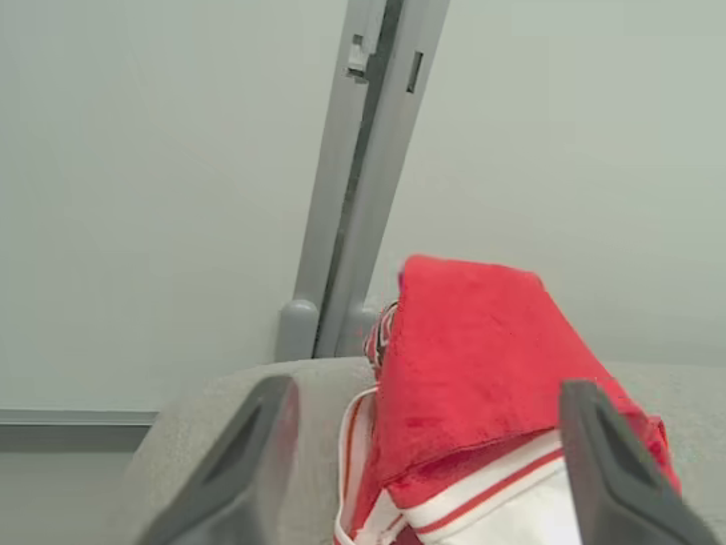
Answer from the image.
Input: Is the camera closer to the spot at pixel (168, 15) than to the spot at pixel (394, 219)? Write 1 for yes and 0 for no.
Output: 1
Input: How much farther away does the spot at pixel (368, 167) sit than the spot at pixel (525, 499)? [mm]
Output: 393 mm.
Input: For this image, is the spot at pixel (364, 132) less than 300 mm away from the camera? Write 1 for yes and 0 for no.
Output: 0
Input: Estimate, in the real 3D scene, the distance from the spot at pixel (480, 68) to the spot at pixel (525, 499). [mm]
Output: 465 mm.
